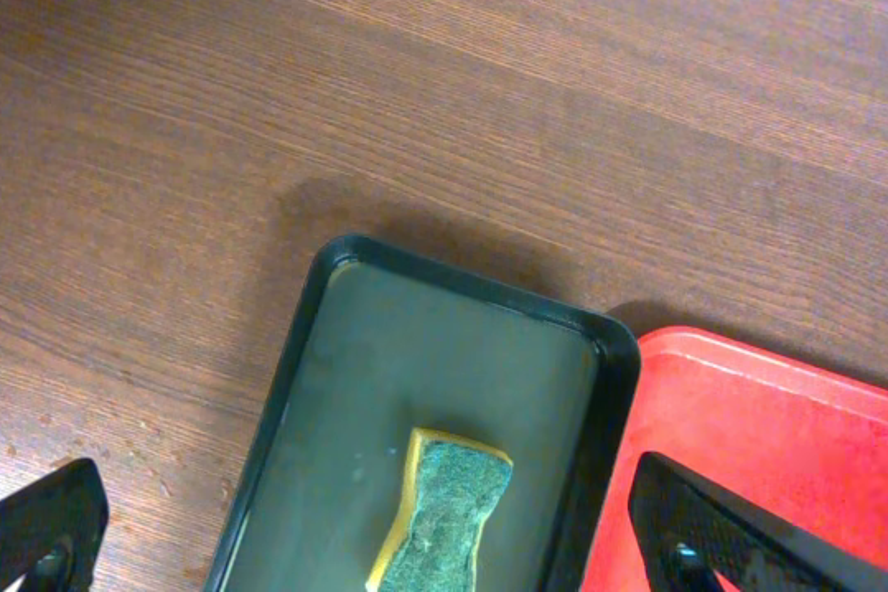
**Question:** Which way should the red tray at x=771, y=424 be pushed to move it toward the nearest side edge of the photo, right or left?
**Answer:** right

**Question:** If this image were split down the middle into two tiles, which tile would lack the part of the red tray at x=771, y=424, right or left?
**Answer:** left

